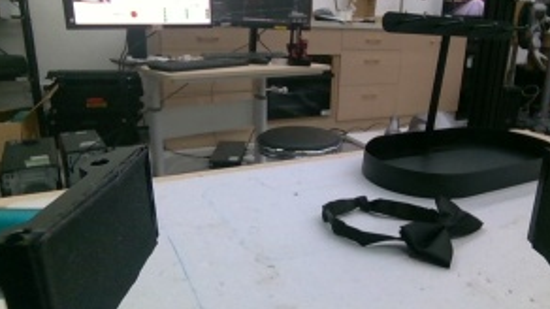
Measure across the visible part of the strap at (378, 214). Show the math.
Real span ≈ 12.1 cm
Endpoints: (330, 202), (459, 236)
Apparent span = √((459 - 330)² + (236 - 202)²) = 133 px
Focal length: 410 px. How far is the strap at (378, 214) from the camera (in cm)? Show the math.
Depth = focal length · real span / apparent span = 410 · 12.1 / 133 = 37.3 cm
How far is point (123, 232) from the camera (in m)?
0.078
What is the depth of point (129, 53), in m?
1.736
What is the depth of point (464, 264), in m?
0.325
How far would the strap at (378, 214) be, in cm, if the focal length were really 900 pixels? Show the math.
Depth = focal length · real span / apparent span = 900 · 12.1 / 133 = 81.9 cm
